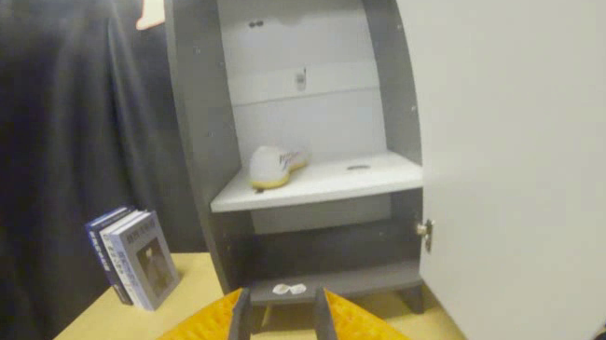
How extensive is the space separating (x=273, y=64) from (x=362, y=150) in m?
0.11

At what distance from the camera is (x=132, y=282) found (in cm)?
20.3

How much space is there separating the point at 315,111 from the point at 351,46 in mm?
71

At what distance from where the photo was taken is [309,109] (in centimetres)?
24.4

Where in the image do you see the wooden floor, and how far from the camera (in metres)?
[106,336], 0.169 metres

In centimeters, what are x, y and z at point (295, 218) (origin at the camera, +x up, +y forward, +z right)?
(-4.8, 25.9, -0.7)

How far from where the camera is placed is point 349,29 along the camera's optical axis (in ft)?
0.75

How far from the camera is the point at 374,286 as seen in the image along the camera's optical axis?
167mm

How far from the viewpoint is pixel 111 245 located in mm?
196

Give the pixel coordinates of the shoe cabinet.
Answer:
[208, 102]

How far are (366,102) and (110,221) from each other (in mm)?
240

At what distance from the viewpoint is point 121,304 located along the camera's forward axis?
0.709ft

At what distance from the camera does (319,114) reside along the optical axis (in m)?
0.24

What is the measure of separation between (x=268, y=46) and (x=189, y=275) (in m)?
0.25

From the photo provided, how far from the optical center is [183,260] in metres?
0.30

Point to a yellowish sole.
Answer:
(270, 184)

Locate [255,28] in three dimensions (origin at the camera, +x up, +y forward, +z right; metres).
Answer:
(0.137, 0.229, -0.038)

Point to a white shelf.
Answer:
(338, 182)
